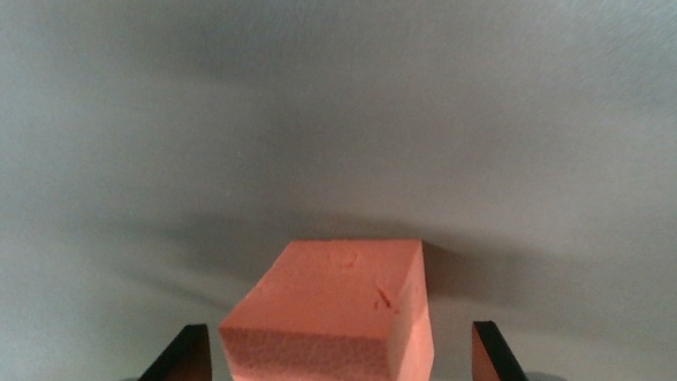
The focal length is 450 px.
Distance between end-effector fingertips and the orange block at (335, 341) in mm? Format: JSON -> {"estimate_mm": 40}
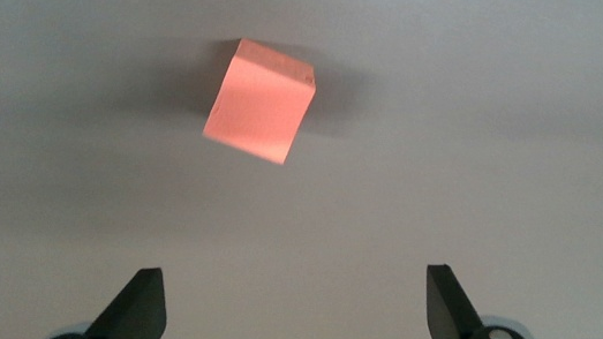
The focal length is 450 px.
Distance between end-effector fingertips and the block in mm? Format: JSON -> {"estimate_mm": 159}
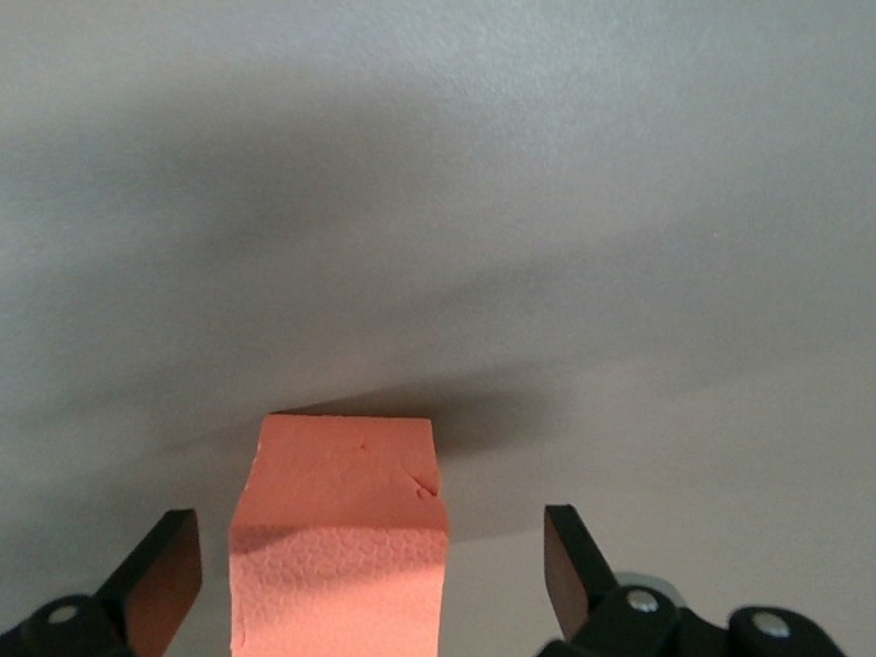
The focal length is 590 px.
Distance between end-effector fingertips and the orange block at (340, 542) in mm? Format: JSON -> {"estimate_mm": 11}
